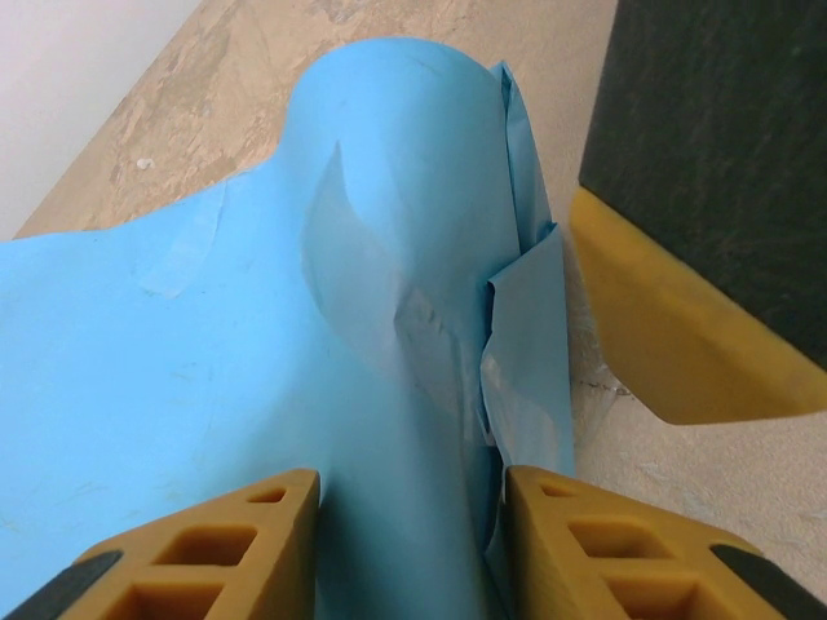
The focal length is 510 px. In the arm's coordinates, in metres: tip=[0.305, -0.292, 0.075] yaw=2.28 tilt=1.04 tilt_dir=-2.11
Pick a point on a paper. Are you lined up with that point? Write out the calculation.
Paper: pixel (300, 315)
Spot straight below the gripper: (412, 490)
Offset right in the picture ≈ -0.021 m
Offset up in the picture ≈ 0.035 m
Picture right, in the arm's axes = (cos(yaw), sin(yaw)) = (cos(2.28), sin(2.28)) = (-0.651, 0.759)
Picture up, in the arm's axes = (-sin(yaw), cos(yaw)) = (-0.759, -0.651)
Move = offset right · picture right + offset up · picture up = -0.021 · (-0.651, 0.759) + 0.035 · (-0.759, -0.651) = (-0.013, -0.039) m
Goal = tip + move = (0.305, -0.292) + (-0.013, -0.039) = (0.292, -0.331) m
Distance to move = √((-0.013)² + (-0.039)²) = 0.041 m
Lined up (within 0.02 m)? 0.041 ≥ 0.02, so no
